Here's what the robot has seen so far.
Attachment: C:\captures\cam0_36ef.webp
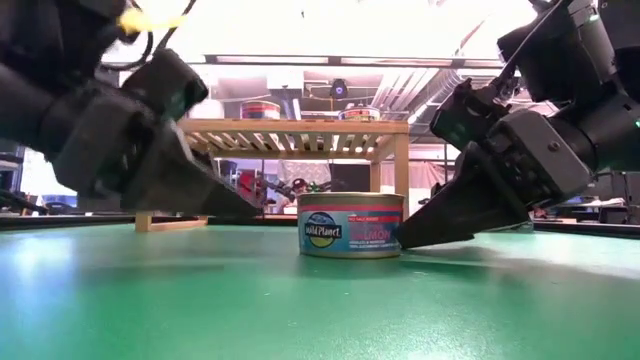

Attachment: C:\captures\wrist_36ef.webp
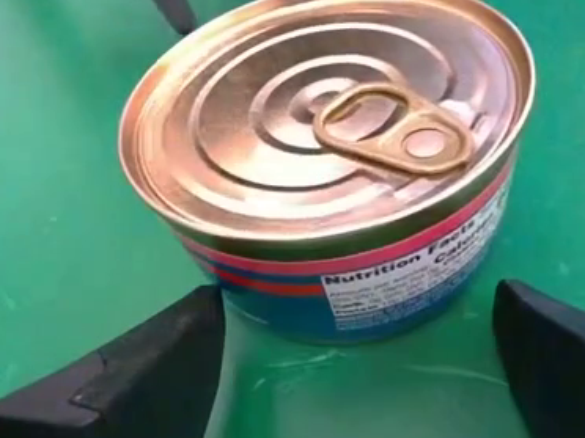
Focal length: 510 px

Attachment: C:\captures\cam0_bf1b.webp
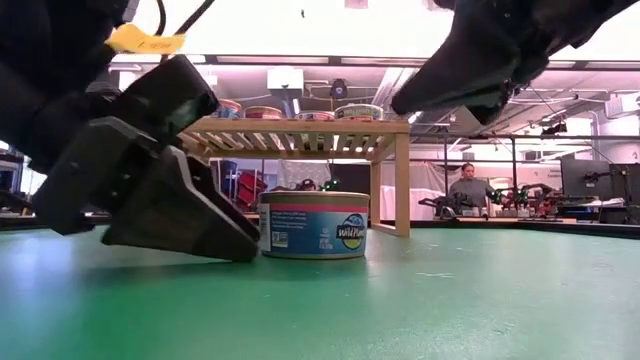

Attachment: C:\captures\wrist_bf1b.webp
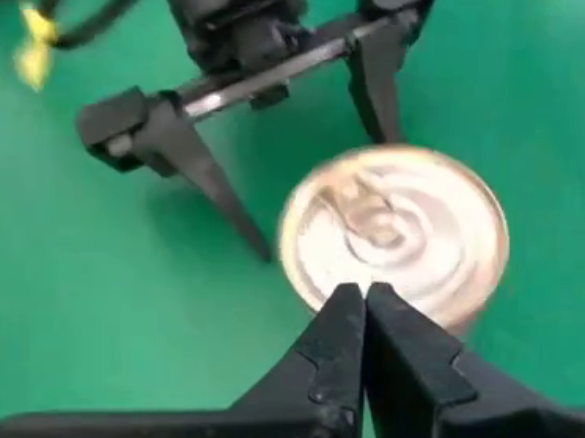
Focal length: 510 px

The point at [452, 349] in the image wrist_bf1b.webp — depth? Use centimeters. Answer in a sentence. As far as I can tell, the point at [452, 349] in the image wrist_bf1b.webp is 7.3 cm from the camera.
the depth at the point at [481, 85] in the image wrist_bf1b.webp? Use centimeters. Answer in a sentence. The camera sees the point at [481, 85] in the image wrist_bf1b.webp at a depth of 30.1 cm.
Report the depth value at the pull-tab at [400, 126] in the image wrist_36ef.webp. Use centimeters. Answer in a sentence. In camera coordinates, the pull-tab at [400, 126] in the image wrist_36ef.webp has a depth of 9.0 cm.
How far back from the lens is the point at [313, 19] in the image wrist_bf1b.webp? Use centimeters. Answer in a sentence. In camera coordinates, the point at [313, 19] in the image wrist_bf1b.webp has a depth of 37.9 cm.
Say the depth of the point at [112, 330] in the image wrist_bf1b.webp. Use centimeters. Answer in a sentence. The distance between the camera and the point at [112, 330] in the image wrist_bf1b.webp comes out to 24.7 cm.
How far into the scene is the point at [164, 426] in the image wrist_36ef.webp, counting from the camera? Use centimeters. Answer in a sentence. The distance from the camera to the point at [164, 426] in the image wrist_36ef.webp is 7.5 cm.
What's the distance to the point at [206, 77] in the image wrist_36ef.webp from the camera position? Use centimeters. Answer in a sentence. From where the picture was taken, the point at [206, 77] in the image wrist_36ef.webp is about 11.2 cm away.
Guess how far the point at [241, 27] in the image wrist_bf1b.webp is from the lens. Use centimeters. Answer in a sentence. The point at [241, 27] in the image wrist_bf1b.webp sits 23.4 cm from the camera.
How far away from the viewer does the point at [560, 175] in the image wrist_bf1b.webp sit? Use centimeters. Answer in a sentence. The depth of the point at [560, 175] in the image wrist_bf1b.webp is 25.1 cm.
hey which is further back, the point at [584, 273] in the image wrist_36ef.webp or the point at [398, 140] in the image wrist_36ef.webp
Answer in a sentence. Out of the point at [584, 273] in the image wrist_36ef.webp and the point at [398, 140] in the image wrist_36ef.webp, the one further from the camera is the point at [584, 273] in the image wrist_36ef.webp.
